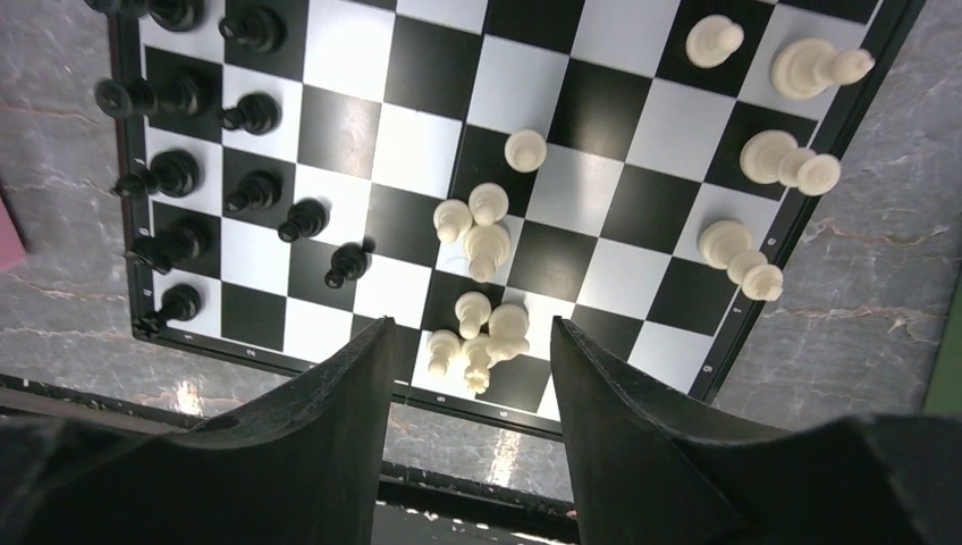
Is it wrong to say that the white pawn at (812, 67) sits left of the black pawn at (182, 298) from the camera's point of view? yes
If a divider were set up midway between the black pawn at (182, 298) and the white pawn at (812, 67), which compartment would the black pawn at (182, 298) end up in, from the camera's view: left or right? left
